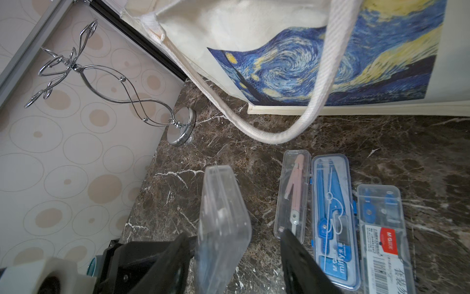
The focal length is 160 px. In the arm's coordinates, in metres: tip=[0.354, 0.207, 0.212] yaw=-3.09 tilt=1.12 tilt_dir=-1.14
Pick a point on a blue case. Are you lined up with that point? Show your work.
Blue case: at (333, 222)
Spot straight below the gripper: (318, 245)
Offset right in the image ≈ 0.025 m
Offset up in the image ≈ 0.026 m
Image right, in the arm's axes = (cos(yaw), sin(yaw)) = (cos(-3.09), sin(-3.09)) = (-0.999, -0.052)
Image up, in the arm's axes = (-sin(yaw), cos(yaw)) = (0.052, -0.999)
Move = offset right × image right + offset up × image up = 0.025 × (-0.999, -0.052) + 0.026 × (0.052, -0.999) = (-0.024, -0.027) m
Goal = tip + move = (0.354, 0.207) + (-0.024, -0.027) = (0.330, 0.180) m
Distance to move = √((-0.024)² + (-0.027)²) = 0.036 m
Lined up (within 0.02 m)? 0.036 ≥ 0.02, so no
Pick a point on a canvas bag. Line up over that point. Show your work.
Canvas bag: at (193, 30)
Spot straight below the gripper: (318, 245)
Offset right in the image ≈ -0.036 m
Offset up in the image ≈ 0.202 m
Image right, in the arm's axes = (cos(yaw), sin(yaw)) = (cos(-3.09), sin(-3.09)) = (-0.999, -0.052)
Image up, in the arm's axes = (-sin(yaw), cos(yaw)) = (0.052, -0.999)
Move = offset right × image right + offset up × image up = -0.036 × (-0.999, -0.052) + 0.202 × (0.052, -0.999) = (0.046, -0.200) m
Goal = tip + move = (0.354, 0.207) + (0.046, -0.200) = (0.400, 0.007) m
Distance to move = √(0.046² + (-0.200)²) = 0.205 m
Lined up already (within 0.02 m)? 0.205 ≥ 0.02, so no
